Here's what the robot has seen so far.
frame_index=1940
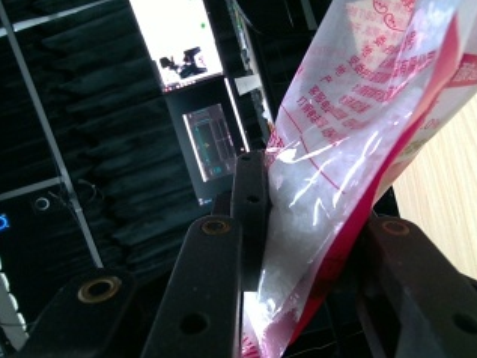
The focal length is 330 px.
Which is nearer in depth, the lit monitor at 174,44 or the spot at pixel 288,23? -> spot at pixel 288,23
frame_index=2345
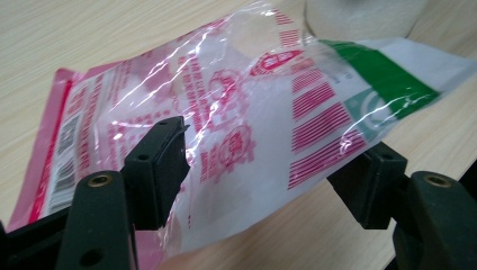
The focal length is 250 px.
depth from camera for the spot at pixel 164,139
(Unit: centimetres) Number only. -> 9
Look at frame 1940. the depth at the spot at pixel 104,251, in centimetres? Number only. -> 263
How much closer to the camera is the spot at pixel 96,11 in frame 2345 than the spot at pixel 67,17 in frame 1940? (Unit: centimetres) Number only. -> 209
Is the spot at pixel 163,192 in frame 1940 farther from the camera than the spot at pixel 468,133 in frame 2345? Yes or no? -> yes
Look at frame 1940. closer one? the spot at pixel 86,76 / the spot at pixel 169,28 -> spot at pixel 169,28
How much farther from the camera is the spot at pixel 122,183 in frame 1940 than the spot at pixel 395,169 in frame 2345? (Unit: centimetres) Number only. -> 245
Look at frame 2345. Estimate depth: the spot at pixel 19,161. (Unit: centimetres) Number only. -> 18
